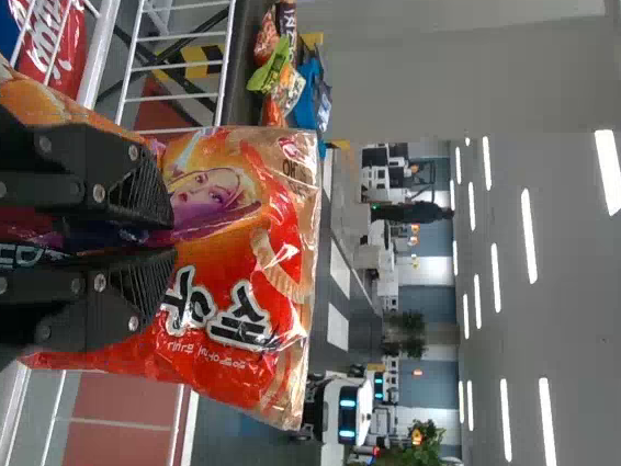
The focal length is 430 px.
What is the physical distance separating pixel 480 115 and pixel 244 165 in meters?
2.129

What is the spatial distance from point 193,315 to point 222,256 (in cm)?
2.5

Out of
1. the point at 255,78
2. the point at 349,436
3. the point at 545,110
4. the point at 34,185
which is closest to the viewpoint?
the point at 34,185

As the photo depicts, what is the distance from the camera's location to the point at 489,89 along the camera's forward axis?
189.1 centimetres

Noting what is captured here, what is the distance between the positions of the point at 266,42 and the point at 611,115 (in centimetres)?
170.6

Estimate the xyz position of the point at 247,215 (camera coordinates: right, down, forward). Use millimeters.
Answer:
(-25, -7, 173)

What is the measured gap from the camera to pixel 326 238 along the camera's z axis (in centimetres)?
575.5

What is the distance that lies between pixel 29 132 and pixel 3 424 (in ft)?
0.719

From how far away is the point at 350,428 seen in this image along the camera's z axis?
376.5 cm

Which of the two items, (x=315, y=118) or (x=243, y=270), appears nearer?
(x=243, y=270)

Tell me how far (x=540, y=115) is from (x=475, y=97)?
33.9 cm

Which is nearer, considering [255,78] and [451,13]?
[255,78]

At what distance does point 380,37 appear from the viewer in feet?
5.574

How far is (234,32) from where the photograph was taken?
3.553 ft

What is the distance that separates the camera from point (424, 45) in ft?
5.640

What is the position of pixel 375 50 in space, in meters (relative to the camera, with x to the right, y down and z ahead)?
(0.269, -0.752, 1.773)

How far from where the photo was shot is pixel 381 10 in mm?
1713

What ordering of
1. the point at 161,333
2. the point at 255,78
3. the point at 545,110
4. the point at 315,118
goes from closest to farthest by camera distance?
1. the point at 161,333
2. the point at 255,78
3. the point at 315,118
4. the point at 545,110

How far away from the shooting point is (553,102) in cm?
191.4

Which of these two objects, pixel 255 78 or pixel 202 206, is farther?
pixel 255 78

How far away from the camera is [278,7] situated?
4.134 feet

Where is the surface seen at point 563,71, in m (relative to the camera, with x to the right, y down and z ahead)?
(1.040, -0.666, 1.743)

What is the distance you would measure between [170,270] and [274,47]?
1.093 m
